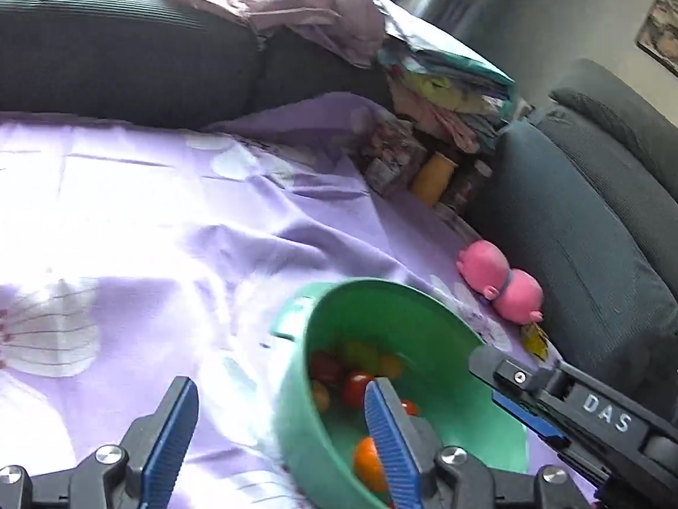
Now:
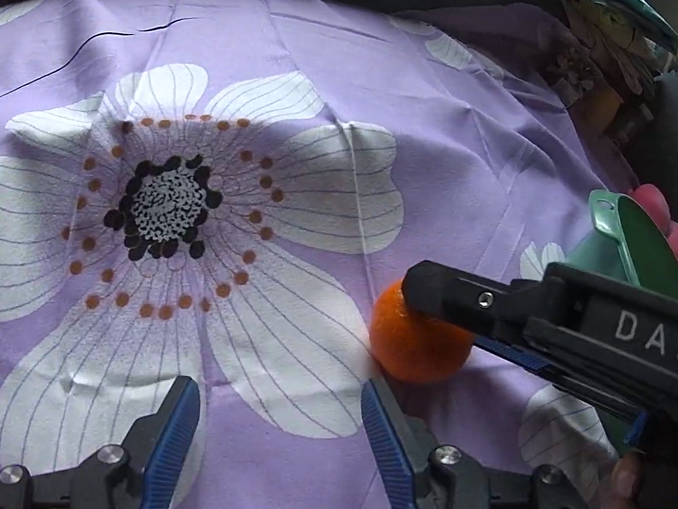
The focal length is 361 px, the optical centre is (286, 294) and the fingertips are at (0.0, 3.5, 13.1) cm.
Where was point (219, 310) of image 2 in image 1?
out of view
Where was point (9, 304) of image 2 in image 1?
out of view
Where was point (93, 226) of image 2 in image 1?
out of view
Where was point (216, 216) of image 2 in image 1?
out of view
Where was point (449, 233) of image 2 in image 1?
[140, 354]
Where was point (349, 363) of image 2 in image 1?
[49, 455]
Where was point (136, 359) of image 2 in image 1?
out of view
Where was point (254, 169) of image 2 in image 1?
out of view
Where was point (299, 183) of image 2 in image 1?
[22, 327]
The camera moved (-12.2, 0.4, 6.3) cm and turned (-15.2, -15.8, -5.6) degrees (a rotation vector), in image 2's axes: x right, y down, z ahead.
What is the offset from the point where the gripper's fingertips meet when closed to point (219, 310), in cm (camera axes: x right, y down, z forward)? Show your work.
Same point in image 1: out of view, so can't triangulate
Depth ≈ 14.9 cm
Right of the camera = (x − centre x) × depth / focal length = (219 − 286) × 14.9 / 361 = -2.8 cm
Down from the camera = (y − centre y) × depth / focal length = (310 − 294) × 14.9 / 361 = 0.7 cm
From the fingertips = (right, down, depth) − fingertips = (-2.8, 0.7, 14.9) − (0.0, 3.5, 13.1) = (-2.8, -2.8, 1.8) cm
Between the fingers? no
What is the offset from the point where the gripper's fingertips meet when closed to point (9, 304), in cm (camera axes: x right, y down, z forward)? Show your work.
Same point in image 1: out of view, so can't triangulate
Depth ≈ 11.5 cm
Right of the camera ≈ -11.3 cm
Down from the camera ≈ 0.4 cm
From the fingertips = (right, down, depth) − fingertips = (-11.3, 0.4, 11.5) − (0.0, 3.5, 13.1) = (-11.3, -3.1, -1.6) cm
Between the fingers? no
